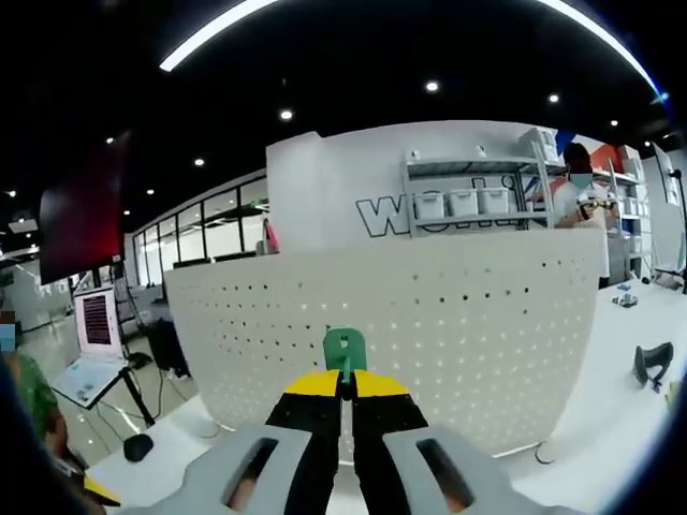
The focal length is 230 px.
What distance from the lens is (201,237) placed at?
3945mm

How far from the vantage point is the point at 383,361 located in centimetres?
24.5

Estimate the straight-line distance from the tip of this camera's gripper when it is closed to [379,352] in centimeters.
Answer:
12.7

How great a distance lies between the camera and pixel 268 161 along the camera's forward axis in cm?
261.2

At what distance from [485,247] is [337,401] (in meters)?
0.203

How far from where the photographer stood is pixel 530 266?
18.8 cm

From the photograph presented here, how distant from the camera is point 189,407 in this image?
16.34 inches

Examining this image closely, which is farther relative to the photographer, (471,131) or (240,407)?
(471,131)

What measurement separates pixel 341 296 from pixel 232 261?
0.160 metres

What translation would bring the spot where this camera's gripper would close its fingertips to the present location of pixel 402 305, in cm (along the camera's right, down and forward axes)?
(4.6, -1.4, 10.4)

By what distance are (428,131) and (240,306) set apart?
2.907 meters

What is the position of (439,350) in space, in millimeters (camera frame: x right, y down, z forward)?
(103, 95, 226)

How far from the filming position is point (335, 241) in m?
2.725

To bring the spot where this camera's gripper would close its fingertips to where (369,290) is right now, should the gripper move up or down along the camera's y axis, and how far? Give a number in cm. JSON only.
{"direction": "up", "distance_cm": 2.9}

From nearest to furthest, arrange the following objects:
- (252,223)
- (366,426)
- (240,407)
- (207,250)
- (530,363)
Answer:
(366,426), (530,363), (240,407), (252,223), (207,250)

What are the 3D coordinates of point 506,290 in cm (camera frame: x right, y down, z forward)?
(17.0, 2.6, 19.9)

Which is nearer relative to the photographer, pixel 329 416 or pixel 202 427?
pixel 329 416

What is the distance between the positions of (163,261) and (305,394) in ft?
20.128

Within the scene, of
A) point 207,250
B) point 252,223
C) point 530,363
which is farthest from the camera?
point 207,250

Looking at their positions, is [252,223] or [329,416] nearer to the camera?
[329,416]

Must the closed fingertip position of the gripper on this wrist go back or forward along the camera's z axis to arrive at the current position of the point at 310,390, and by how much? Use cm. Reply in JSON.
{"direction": "back", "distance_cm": 4.5}

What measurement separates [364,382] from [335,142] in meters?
3.002

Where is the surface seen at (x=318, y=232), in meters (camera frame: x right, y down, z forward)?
(-0.336, -0.384, 2.586)

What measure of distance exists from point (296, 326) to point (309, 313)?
2.7 centimetres

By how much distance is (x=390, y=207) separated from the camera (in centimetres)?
254.6

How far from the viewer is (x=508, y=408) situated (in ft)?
0.684

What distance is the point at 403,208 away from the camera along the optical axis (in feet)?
8.248
